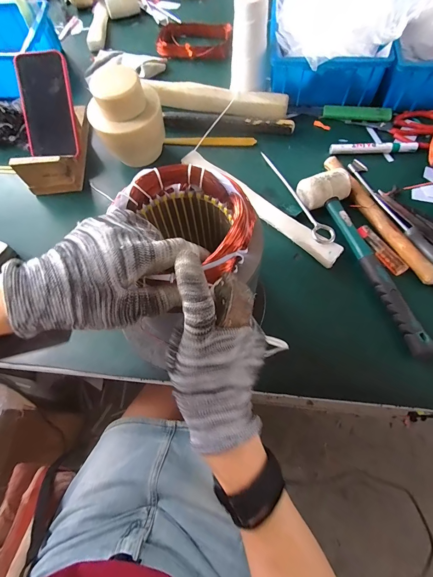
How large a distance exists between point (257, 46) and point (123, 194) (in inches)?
16.24

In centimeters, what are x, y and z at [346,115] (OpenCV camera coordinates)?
(23.9, -31.9, 54.0)

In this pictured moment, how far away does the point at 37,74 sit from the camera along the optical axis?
473mm

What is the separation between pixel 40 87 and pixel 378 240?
1.922ft

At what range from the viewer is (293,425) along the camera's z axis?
1.033 m

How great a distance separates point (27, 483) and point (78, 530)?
17.3 cm

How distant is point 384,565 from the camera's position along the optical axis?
827mm

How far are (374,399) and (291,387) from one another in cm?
9.6

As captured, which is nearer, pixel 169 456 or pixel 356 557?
pixel 169 456

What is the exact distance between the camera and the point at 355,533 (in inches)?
35.10

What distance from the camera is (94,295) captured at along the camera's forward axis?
20.1 centimetres

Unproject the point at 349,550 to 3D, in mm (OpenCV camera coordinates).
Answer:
(401, 789, 884)

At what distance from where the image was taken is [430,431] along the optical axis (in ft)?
3.047

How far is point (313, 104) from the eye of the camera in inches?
21.63

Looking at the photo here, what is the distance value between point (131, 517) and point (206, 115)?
26.44 inches

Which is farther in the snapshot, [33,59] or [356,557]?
[356,557]

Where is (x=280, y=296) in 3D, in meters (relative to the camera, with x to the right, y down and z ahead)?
(0.091, 0.011, 0.415)

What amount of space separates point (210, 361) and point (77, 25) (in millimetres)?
914

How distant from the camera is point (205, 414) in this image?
23.3 cm

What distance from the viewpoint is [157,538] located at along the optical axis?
41.6 cm

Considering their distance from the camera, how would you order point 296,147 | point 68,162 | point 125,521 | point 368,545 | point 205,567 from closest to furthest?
point 205,567, point 125,521, point 68,162, point 296,147, point 368,545

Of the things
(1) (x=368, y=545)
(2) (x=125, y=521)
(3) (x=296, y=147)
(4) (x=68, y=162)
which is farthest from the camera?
(1) (x=368, y=545)

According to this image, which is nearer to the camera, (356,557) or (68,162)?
(68,162)
